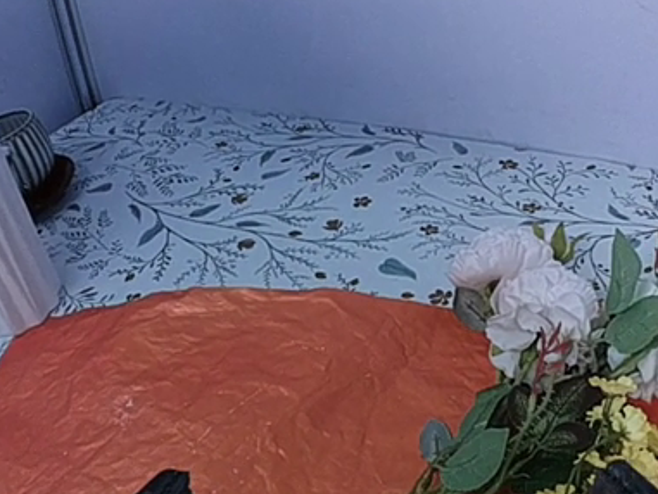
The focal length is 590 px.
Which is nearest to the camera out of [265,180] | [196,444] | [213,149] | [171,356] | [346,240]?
[196,444]

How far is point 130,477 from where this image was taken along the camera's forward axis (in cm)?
29.9

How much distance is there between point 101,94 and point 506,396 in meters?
0.785

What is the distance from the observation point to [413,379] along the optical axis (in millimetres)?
346

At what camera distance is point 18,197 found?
1.323 ft

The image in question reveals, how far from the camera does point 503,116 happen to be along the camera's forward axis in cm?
54.9

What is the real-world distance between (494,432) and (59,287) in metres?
0.375

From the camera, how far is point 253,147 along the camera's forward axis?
631 millimetres

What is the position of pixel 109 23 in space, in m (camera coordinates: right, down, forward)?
(-0.318, -0.310, 0.755)

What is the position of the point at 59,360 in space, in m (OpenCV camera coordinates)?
(-0.191, 0.082, 0.384)

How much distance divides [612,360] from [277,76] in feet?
1.661

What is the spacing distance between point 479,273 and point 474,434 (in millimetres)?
107

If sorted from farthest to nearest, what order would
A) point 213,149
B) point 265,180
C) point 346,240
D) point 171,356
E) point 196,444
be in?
1. point 213,149
2. point 265,180
3. point 346,240
4. point 171,356
5. point 196,444

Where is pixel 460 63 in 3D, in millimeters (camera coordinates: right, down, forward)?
(126, -177, 539)

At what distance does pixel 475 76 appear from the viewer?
0.538m

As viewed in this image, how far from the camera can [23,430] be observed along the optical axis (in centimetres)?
34.1

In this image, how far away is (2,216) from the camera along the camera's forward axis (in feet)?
1.259

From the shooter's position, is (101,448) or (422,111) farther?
(422,111)

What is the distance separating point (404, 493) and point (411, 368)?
0.084 meters

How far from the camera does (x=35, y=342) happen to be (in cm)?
40.7

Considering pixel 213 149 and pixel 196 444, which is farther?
pixel 213 149

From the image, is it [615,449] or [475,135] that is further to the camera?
[475,135]

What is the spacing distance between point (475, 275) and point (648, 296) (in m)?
0.108
